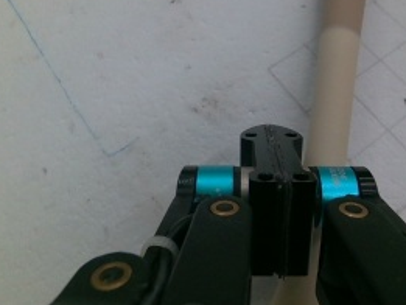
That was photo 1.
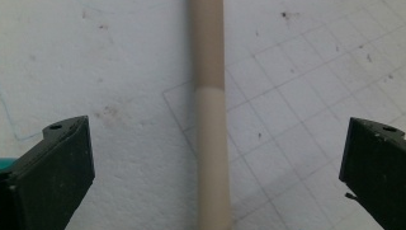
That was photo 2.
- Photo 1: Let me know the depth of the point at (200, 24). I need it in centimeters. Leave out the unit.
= 14
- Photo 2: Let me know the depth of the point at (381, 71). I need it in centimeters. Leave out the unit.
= 17
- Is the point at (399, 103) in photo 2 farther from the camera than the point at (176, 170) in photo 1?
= yes
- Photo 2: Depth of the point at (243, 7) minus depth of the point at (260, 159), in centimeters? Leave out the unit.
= 4
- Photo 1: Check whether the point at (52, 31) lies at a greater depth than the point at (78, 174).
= yes
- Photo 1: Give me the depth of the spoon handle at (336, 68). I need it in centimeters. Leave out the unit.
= 13
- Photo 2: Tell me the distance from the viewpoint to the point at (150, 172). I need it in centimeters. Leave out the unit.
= 12
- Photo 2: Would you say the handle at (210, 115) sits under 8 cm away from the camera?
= no
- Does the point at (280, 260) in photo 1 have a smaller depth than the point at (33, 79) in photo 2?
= yes
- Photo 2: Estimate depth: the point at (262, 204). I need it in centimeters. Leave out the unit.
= 13
